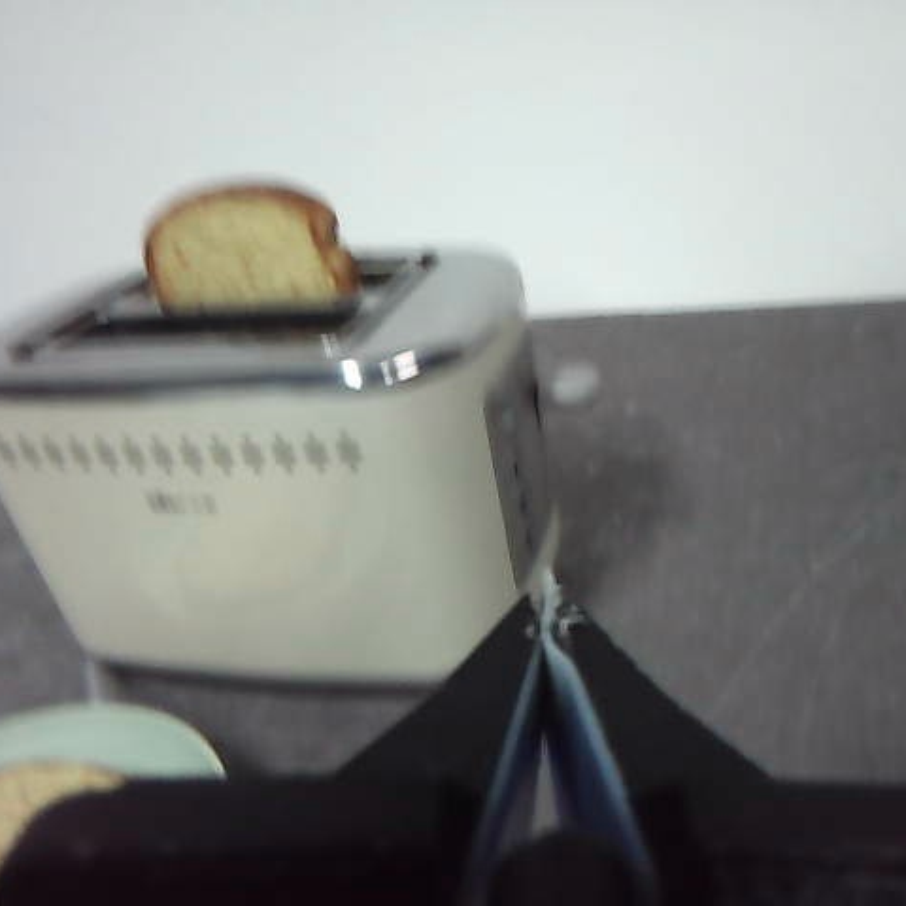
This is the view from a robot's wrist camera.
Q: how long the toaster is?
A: The physical length of the toaster comes to roughly 24.6 cm.
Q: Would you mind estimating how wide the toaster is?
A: The toaster is roughly 17.5 cm across.
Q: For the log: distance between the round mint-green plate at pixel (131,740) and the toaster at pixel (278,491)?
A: The distance separating the round mint-green plate at pixel (131,740) and the toaster at pixel (278,491) is roughly 14.3 cm.
